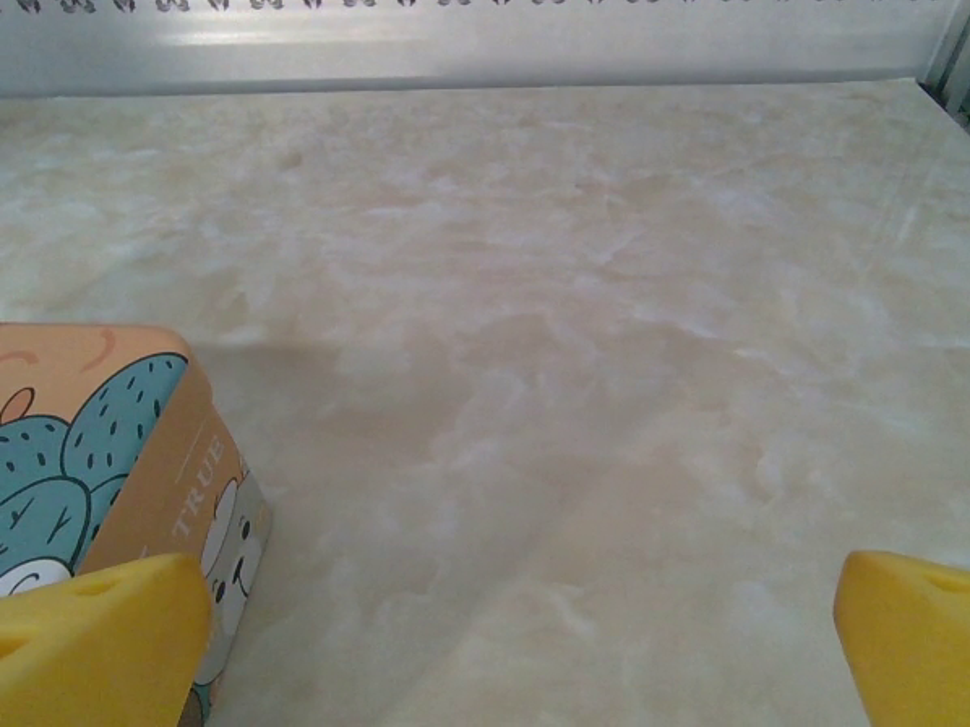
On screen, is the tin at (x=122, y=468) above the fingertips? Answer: yes
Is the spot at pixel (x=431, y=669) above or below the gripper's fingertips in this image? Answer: below
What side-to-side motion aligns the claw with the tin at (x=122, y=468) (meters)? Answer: 0.076 to the left
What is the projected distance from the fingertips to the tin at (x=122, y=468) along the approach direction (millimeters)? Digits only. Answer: 29
